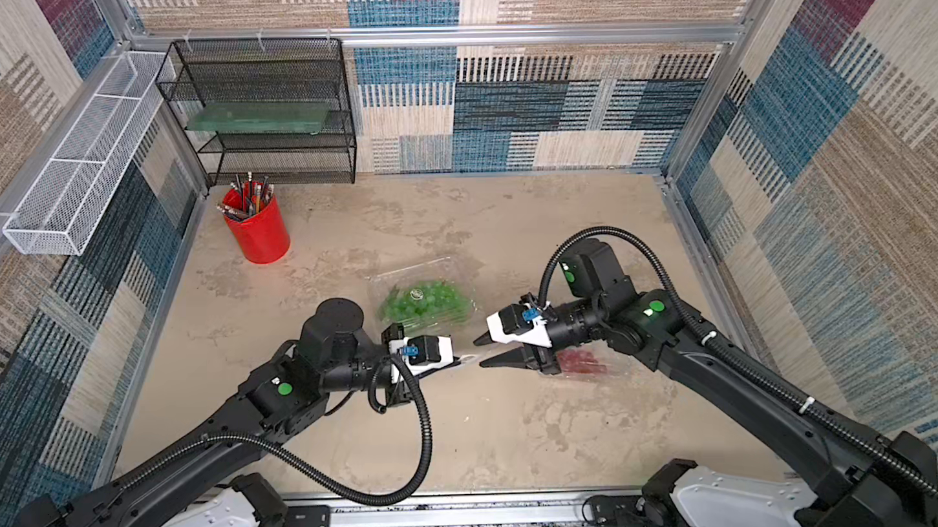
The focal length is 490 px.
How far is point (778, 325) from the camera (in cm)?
92.2
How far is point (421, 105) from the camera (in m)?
1.12
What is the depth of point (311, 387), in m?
0.58
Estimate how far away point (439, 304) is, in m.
0.96
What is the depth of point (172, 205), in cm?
113.8
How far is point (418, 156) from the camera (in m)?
1.24
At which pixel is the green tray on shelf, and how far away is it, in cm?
(224, 117), 100.0 cm
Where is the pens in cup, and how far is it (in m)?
(248, 199), 1.008 m
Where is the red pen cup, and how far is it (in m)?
(253, 216), 0.971 m
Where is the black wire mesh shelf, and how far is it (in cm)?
(246, 106), 109.2 cm
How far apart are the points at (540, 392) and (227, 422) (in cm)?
56.9
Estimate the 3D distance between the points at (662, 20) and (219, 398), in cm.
100.8
